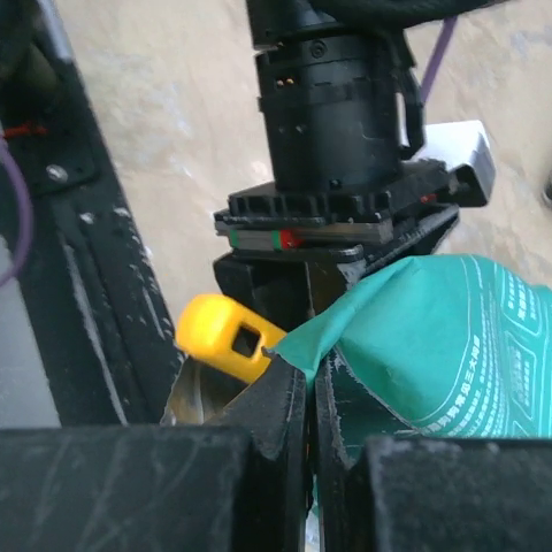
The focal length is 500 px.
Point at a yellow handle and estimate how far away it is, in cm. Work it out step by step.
Location: (215, 316)
Endpoints: (210, 364), (243, 306)
Apparent size = sqrt((243 - 210)**2 + (364 - 306)**2) = 67 px
Physical size ~ 2.3 cm
Depth = focal length * physical size / apparent size = 500 * 2.3 / 67 = 17.2 cm
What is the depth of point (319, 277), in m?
0.188
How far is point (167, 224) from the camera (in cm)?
45.3
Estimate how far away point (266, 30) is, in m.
0.188
